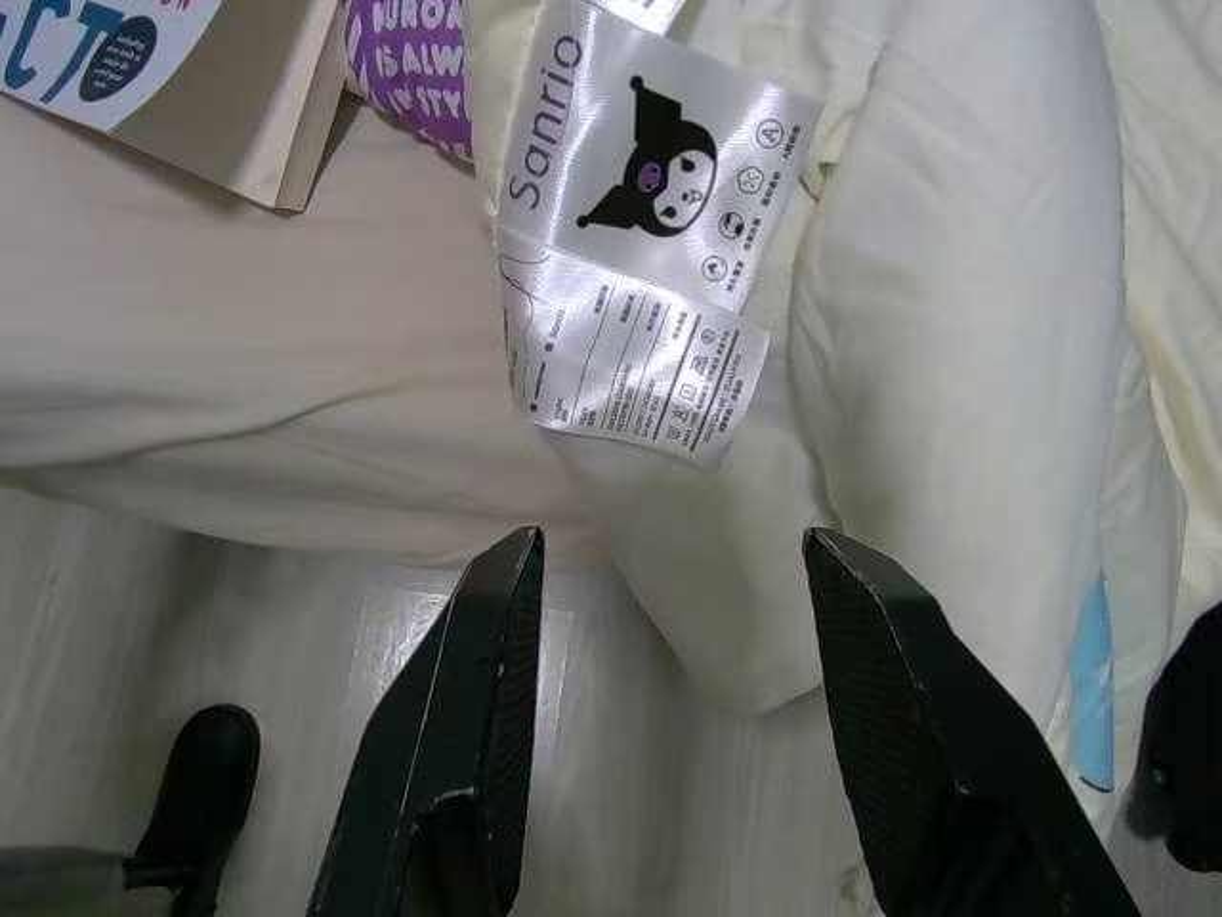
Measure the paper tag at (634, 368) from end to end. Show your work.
Real span ≈ 7.9 cm
Edge pixels: (507, 321), (745, 409)
Span in the image = √((745 - 507)² + (409 - 321)²) = 254 px
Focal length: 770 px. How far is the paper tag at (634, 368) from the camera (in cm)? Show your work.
Distance from the camera = focal length × real span / span in the image = 770 × 7.9 / 254 = 23.9 cm
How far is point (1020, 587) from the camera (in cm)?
19.8
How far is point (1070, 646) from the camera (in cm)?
20.8
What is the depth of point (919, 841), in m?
0.07
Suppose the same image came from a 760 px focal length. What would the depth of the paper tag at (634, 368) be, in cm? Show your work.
Distance from the camera = focal length × real span / span in the image = 760 × 7.9 / 254 = 23.6 cm
